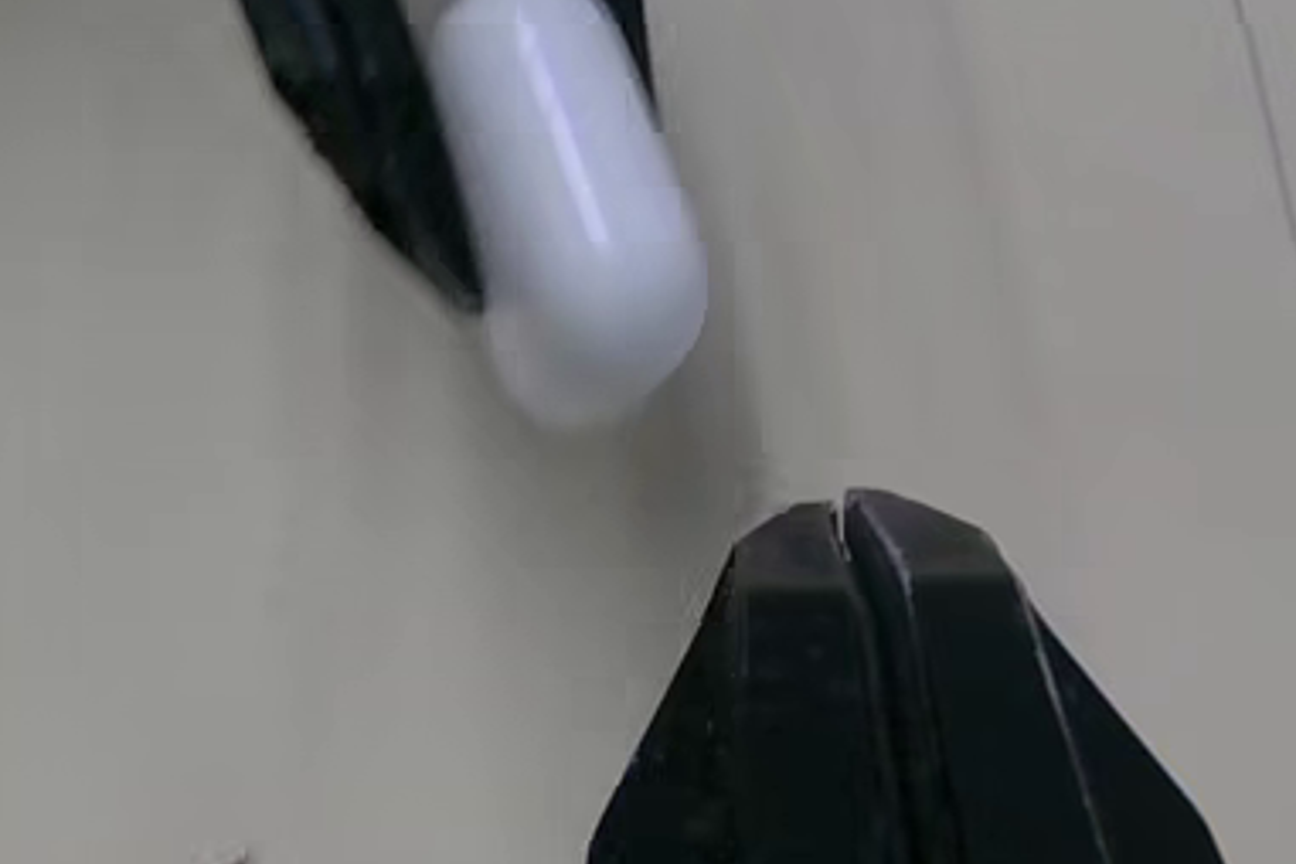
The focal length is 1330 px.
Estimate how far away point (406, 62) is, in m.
0.157
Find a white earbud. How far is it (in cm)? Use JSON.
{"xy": [573, 192], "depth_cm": 14.2}
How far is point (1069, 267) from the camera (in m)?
0.295
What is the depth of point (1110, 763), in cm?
6.9
